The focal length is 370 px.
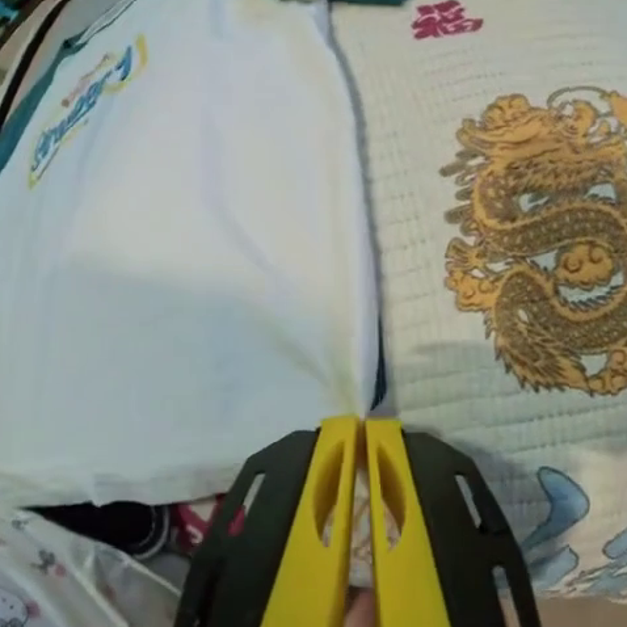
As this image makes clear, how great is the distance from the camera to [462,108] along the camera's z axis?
10.32 inches

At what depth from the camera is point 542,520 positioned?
19.0 centimetres

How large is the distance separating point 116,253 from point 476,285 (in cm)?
32.3

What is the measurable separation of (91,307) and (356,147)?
283 mm

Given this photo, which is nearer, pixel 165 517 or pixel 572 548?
pixel 572 548

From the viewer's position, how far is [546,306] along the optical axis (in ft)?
0.703

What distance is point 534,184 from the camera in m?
0.229

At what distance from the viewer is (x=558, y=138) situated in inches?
8.94

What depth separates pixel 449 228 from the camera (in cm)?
25.0

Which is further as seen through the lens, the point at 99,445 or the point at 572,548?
the point at 99,445

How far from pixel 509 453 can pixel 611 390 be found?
0.267 feet

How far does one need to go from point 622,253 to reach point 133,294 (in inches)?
15.28

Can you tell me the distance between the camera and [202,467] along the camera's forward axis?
10.73 inches

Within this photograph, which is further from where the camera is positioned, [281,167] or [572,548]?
[281,167]

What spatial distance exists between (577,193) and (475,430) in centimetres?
18.0

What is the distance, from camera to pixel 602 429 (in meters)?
0.184

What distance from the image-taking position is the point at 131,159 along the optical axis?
1.214 feet

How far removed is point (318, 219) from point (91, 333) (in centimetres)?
24.3

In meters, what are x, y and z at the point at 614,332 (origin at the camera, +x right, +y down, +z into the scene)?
(0.191, -0.002, 0.192)

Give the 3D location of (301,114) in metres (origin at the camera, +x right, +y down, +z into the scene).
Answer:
(-0.013, -0.173, 0.310)

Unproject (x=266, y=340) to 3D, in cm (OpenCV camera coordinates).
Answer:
(-3.5, 1.9, 27.9)
